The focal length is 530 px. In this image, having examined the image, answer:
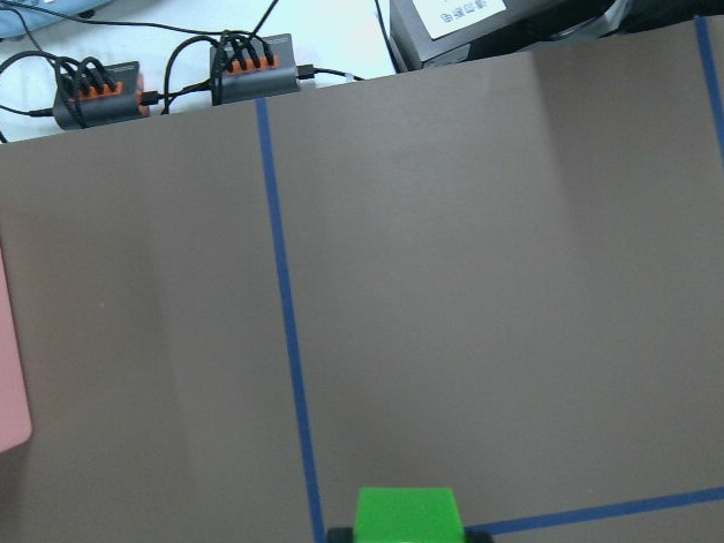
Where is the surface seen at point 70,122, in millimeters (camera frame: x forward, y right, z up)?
(581, -316, 162)

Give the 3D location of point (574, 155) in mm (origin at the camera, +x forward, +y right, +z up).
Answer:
(470, 188, 103)

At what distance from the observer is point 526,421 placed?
0.45 meters

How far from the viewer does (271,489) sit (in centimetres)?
45.0

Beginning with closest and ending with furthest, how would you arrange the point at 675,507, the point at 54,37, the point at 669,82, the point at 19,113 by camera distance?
1. the point at 675,507
2. the point at 669,82
3. the point at 19,113
4. the point at 54,37

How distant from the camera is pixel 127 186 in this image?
1.600 ft

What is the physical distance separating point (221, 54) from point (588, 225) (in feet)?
1.28

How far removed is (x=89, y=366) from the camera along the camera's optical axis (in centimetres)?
47.1

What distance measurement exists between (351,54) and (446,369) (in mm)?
370

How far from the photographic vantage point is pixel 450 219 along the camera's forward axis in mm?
469

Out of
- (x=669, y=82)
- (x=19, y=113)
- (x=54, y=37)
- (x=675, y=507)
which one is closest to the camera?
(x=675, y=507)

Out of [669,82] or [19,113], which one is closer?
[669,82]

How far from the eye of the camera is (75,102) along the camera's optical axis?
0.56 m

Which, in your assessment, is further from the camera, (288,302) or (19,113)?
(19,113)

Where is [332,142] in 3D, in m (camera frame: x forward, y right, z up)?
(0.482, -0.027, 0.117)

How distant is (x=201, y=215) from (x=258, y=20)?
27.3cm

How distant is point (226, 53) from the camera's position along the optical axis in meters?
0.55

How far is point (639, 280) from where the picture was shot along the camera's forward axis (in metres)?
0.45

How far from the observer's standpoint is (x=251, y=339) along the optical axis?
46.6 cm

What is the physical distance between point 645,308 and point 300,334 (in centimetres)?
29.6

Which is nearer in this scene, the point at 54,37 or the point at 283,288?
the point at 283,288

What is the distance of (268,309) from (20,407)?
0.23 metres

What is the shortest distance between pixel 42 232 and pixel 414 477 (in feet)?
1.30
